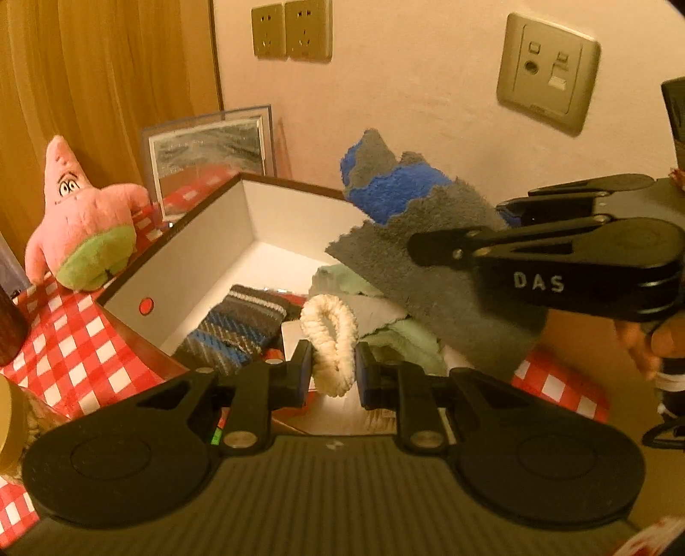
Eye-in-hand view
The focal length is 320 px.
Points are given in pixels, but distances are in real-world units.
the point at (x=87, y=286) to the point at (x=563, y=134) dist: 62 cm
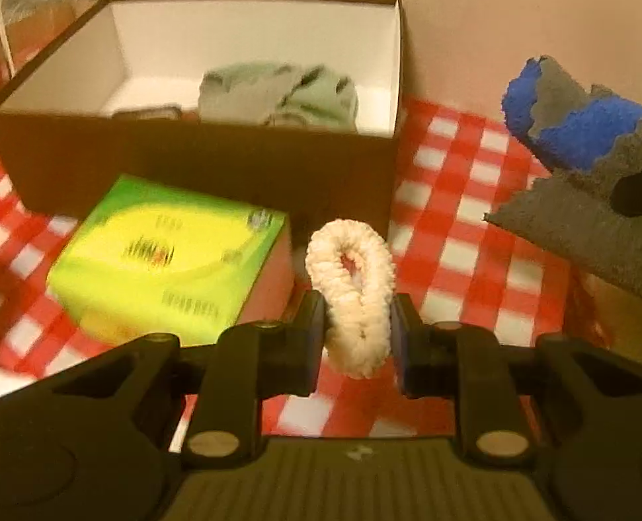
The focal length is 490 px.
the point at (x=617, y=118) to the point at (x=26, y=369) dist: 40 cm
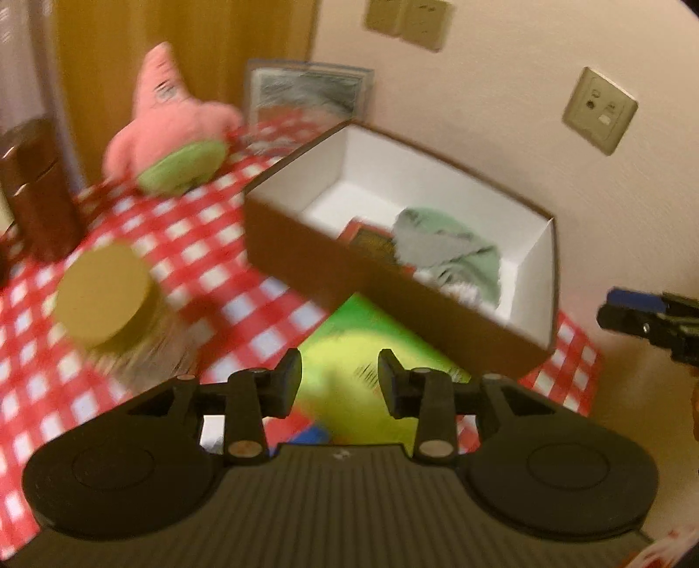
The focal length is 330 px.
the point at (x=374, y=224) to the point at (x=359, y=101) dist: 23 cm
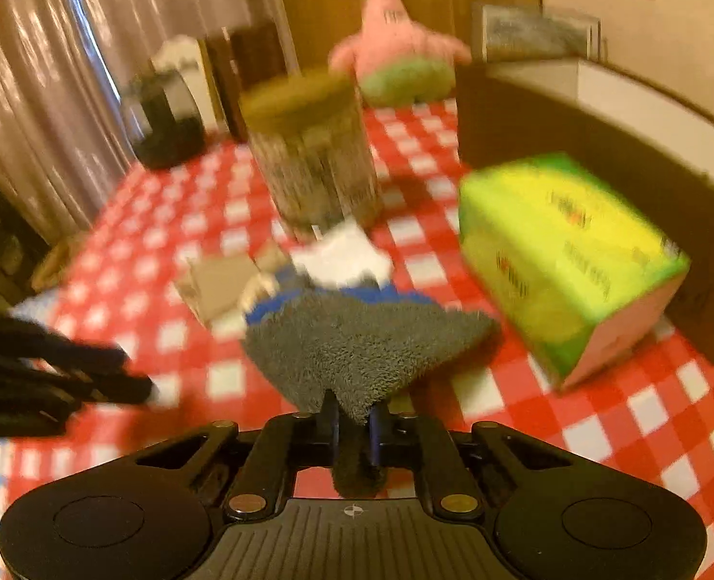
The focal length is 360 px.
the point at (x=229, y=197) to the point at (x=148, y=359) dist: 23 cm
